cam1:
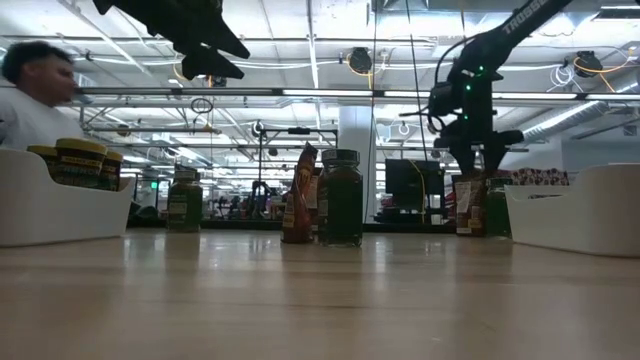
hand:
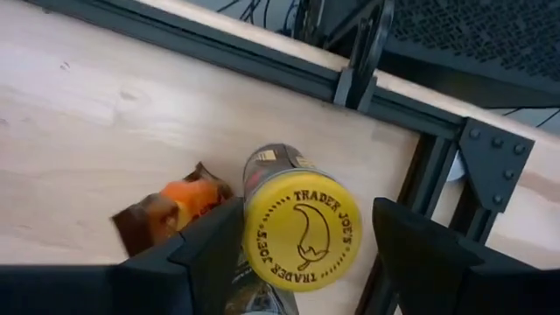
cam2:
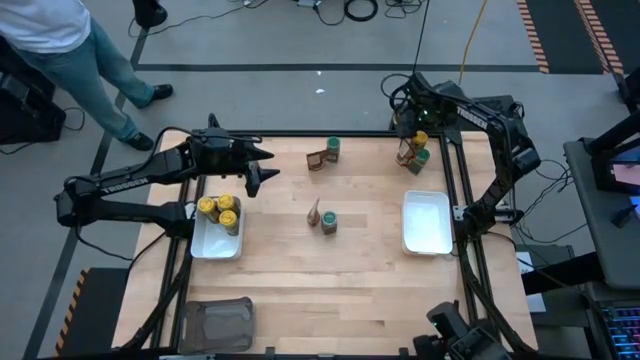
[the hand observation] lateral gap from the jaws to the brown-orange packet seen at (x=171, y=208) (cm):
5.5 to the left
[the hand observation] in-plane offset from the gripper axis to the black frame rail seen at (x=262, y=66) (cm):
2.3 to the left, then 4.7 up
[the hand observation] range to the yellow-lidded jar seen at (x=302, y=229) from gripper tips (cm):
1.1
